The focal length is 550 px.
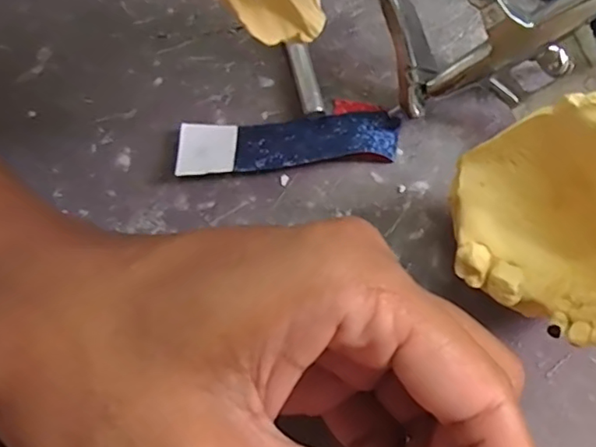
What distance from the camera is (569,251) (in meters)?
0.145

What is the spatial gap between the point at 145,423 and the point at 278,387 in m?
0.026

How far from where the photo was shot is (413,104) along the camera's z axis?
175mm

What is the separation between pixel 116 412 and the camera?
0.114m

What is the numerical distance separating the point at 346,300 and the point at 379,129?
0.285 feet

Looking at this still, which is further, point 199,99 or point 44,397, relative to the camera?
point 199,99

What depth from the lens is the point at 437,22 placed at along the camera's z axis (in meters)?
0.195

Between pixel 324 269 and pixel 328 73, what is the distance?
0.338ft

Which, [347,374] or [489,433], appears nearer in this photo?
[489,433]

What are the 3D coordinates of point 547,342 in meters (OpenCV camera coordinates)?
(0.078, 0.037, 0.165)

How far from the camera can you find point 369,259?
0.119 metres

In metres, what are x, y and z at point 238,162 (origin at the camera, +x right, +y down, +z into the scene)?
(-0.019, -0.021, 0.190)

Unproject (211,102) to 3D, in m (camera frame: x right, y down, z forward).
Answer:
(-0.030, -0.044, 0.203)

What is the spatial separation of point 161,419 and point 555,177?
113mm

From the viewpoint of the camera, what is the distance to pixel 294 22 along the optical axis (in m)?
0.138

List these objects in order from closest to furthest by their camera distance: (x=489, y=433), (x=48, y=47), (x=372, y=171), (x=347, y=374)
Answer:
1. (x=489, y=433)
2. (x=347, y=374)
3. (x=372, y=171)
4. (x=48, y=47)

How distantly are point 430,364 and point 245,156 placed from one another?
0.337ft

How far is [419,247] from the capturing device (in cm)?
17.8

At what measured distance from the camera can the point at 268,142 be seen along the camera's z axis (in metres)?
0.193

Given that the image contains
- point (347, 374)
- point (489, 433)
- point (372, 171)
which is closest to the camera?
point (489, 433)

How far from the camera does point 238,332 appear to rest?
0.382 ft

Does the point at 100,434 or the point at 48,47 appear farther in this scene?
the point at 48,47

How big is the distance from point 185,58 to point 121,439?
14.1cm
